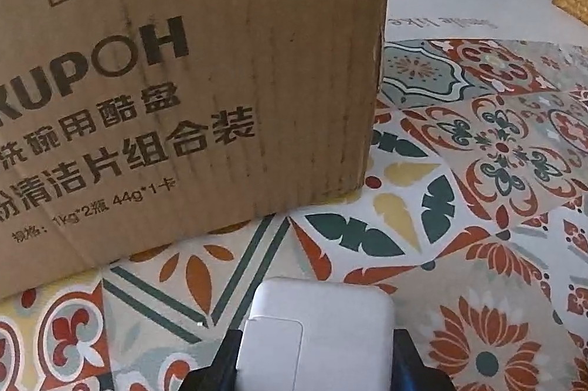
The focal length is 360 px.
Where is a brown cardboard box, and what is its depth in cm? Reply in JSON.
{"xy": [132, 51], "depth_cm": 7.5}
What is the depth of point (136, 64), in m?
0.079
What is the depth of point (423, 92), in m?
0.222
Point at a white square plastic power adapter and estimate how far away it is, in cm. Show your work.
Pixel: (315, 355)
Endpoints: (240, 348), (391, 362)
Span in pixels = √((391 - 240)² + (362 - 348)²) = 152 px
Physical span ≈ 4.1 cm
Depth = focal length × physical span / span in pixels = 360 × 4.1 / 152 = 9.7 cm
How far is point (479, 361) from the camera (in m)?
0.123
